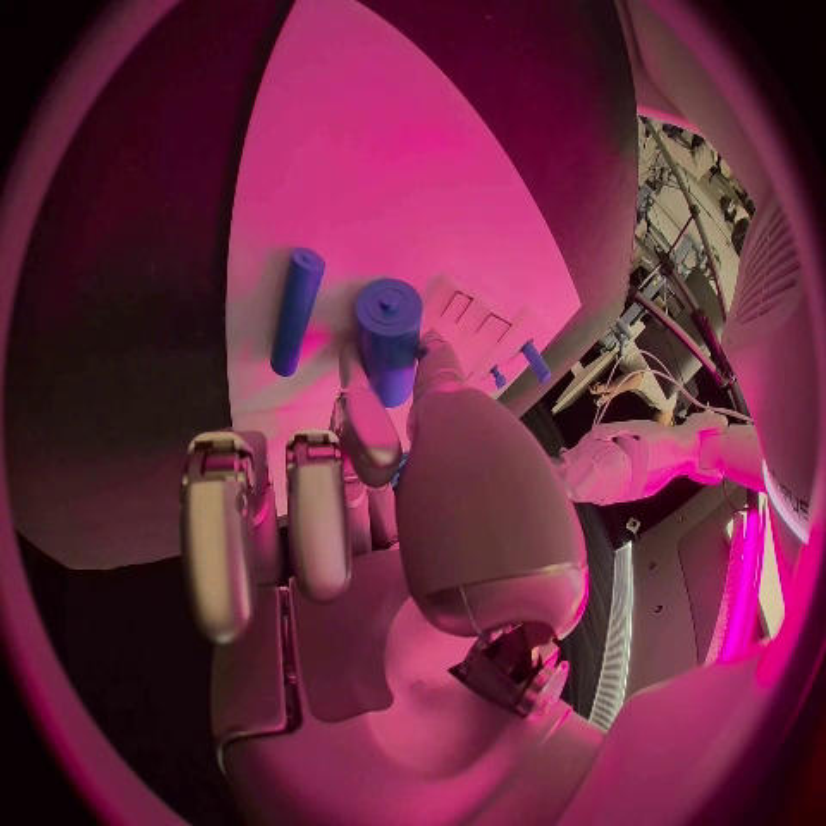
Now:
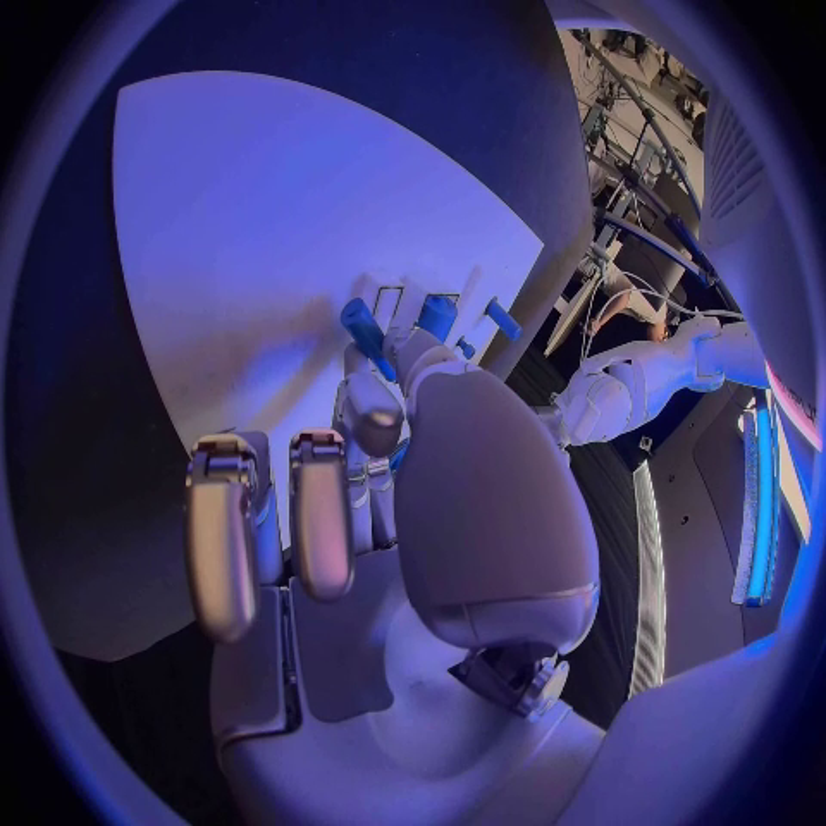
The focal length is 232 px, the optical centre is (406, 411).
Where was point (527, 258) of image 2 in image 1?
[564, 314]
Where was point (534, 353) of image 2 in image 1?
[541, 408]
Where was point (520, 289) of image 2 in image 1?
[551, 340]
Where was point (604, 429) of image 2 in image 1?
[603, 493]
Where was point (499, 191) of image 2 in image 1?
[560, 245]
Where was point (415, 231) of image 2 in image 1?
[492, 253]
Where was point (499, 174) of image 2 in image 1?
[564, 230]
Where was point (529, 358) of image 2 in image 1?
[536, 412]
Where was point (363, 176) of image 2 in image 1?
[471, 188]
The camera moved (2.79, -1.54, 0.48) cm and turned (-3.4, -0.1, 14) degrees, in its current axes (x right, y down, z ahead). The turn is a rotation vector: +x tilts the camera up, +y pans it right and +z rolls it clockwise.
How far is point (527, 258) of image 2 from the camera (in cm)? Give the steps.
Same point in image 1: (564, 314)
Lens distortion: too large to triangulate
Estimated depth: about 25.2 cm
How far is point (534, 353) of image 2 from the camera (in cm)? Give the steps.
Same point in image 1: (541, 408)
Lens distortion: too large to triangulate
Estimated depth: about 210.4 cm
